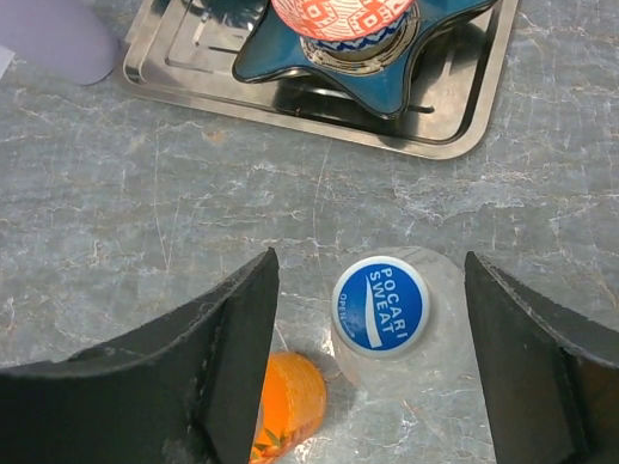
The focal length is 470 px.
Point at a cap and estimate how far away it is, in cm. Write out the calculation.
Pixel: (381, 297)
Endpoints: (380, 256), (380, 356)
Span in the image = 356 − 256 = 100 px
Actual span ≈ 2.8 cm
Distance = focal length × actual span ÷ span in the image = 470 × 2.8 ÷ 100 = 13.2 cm
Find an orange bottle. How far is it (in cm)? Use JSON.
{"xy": [293, 396], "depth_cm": 26.6}
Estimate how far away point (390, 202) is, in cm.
36.2
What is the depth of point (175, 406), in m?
0.073
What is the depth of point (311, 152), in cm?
38.6
